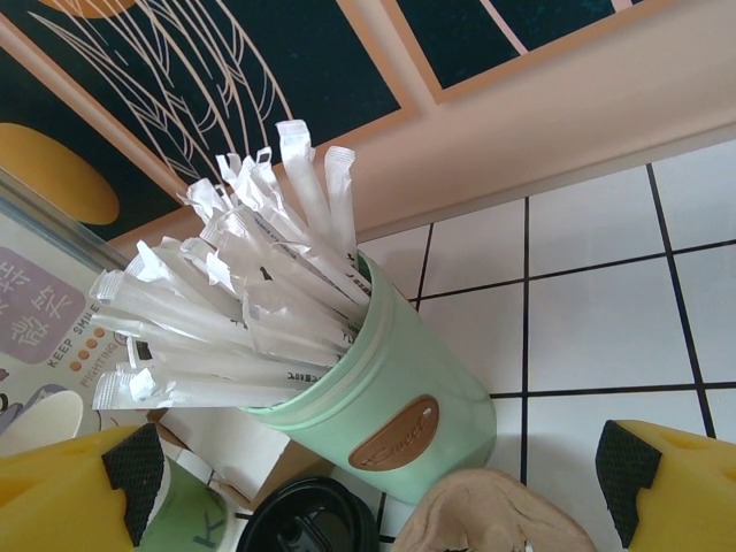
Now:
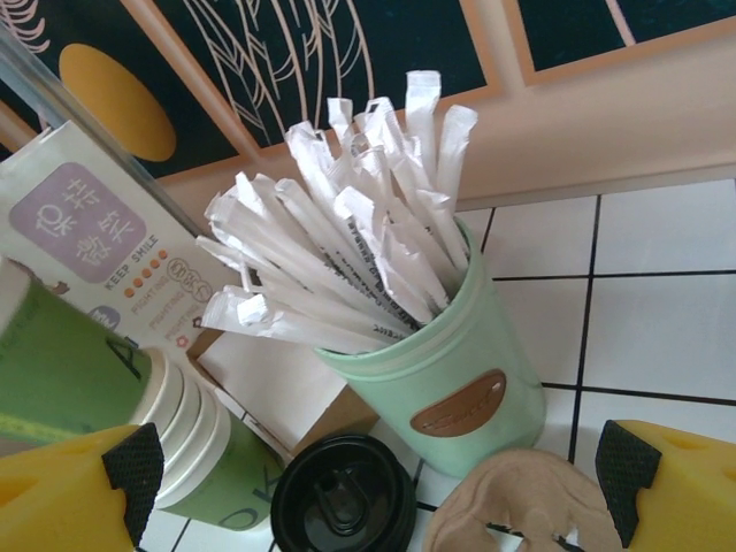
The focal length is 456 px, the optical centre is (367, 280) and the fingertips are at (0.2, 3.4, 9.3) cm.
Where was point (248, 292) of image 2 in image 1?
[136, 368]
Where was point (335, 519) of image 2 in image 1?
out of view
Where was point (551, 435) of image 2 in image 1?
[503, 447]
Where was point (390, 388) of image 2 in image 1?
[318, 431]
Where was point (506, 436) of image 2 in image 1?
[455, 456]
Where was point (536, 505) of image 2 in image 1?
[493, 522]
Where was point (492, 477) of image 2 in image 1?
[443, 502]
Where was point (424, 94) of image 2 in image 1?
[296, 142]
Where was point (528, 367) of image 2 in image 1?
[471, 382]
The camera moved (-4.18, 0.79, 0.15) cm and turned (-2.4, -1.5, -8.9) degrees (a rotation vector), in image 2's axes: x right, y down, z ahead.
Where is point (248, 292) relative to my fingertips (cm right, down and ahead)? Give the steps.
In image 1: (136, 368)
Lens distortion: small
Without the rotation = (136, 368) rotated by (2.4, 1.5, 8.9) degrees = (143, 312)
Shift in x = 143 − 248 = -105 px
Pixels from centre = 143 − 367 = -224 px
Depth = (focal length × move right − pixels from centre × move ahead) ÷ shift = (456 × (-4.18) − (-224) × 0.15) ÷ (-105) = (-1906.08 − (-33.6)) ÷ (-105) = -1872.48 ÷ (-105) = 17.8 cm
Right of the camera = (x − centre x) × depth ÷ focal length = (248 − 367) × 17.8 ÷ 456 = -4.6 cm
Down from the camera = (y − centre y) × depth ÷ focal length = (292 − 280) × 17.8 ÷ 456 = 0.5 cm
Offset = (right, down, depth) − fingertips = (-4.6, 0.5, 17.8) − (0.2, 3.4, 9.3) = (-4.8, -2.9, 8.5) cm
Between the fingers? no
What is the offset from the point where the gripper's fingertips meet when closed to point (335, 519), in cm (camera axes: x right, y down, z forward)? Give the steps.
In image 1: out of view, so can't triangulate
Depth by eye ≈ 29.9 cm
Right of the camera = (x − centre x) × depth ÷ focal length = (335 − 367) × 29.9 ÷ 456 = -2.1 cm
Down from the camera = (y − centre y) × depth ÷ focal length = (519 − 280) × 29.9 ÷ 456 = 15.7 cm
Offset = (right, down, depth) − fingertips = (-2.1, 15.7, 29.9) − (0.2, 3.4, 9.3) = (-2.3, 12.3, 20.6) cm
Between the fingers? no
